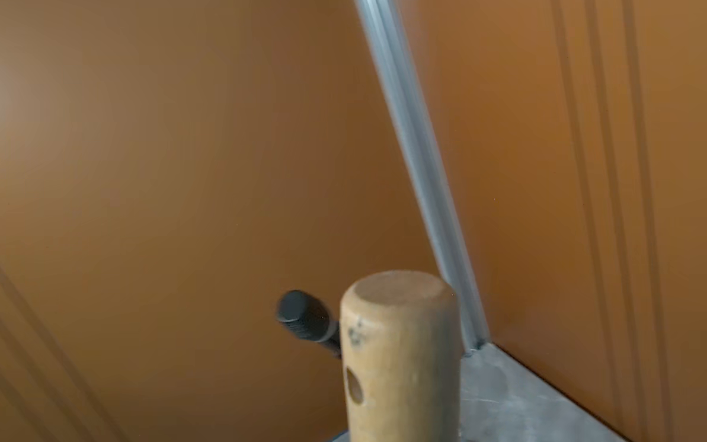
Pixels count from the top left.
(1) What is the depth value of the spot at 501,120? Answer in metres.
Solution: 0.507 m
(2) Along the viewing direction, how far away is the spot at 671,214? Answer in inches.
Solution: 12.7 in
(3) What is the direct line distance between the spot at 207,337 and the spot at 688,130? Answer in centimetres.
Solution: 68.2 cm
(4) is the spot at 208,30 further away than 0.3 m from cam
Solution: yep
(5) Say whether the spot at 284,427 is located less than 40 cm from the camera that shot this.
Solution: nope
